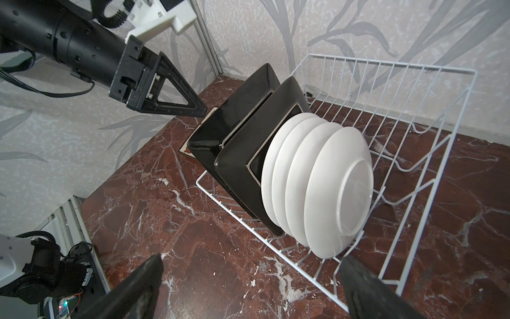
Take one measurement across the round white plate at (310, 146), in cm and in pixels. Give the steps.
True span ≈ 15.9 cm
Edge pixels: (291, 232), (322, 123)
Apparent span = √((322 - 291)² + (232 - 123)²) = 113 px
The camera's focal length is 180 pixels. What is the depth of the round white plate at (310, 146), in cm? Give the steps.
Depth = focal length × true span / apparent span = 180 × 15.9 / 113 = 25.3 cm
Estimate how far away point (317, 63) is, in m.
0.534
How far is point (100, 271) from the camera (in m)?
0.439
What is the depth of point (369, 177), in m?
0.293
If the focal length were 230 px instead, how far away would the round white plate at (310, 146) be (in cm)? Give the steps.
Depth = focal length × true span / apparent span = 230 × 15.9 / 113 = 32.4 cm
